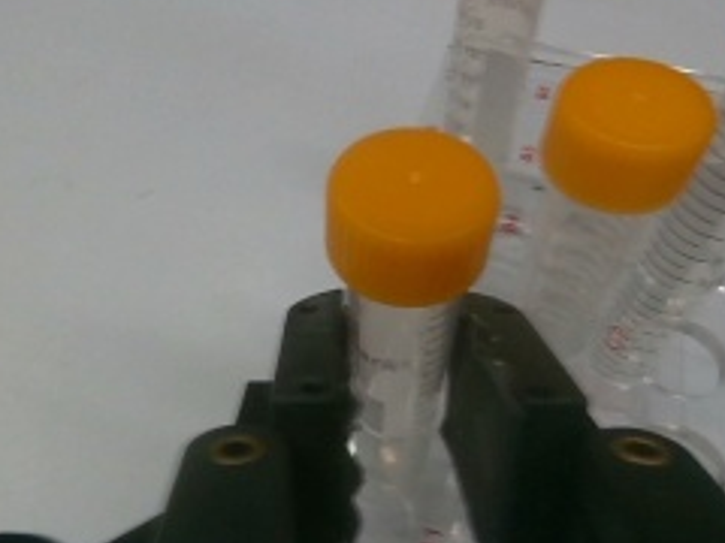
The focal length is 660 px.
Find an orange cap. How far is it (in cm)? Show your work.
Pixel: (412, 188)
Edges: (412, 131), (412, 306)
Size in pixels = 306 - 131 = 175 px
Real size ≈ 1.8 cm
Depth = focal length · real size / size in pixels = 660 · 1.8 / 175 = 6.8 cm
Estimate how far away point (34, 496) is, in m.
0.179
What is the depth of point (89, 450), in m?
0.187
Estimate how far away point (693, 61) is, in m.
0.295
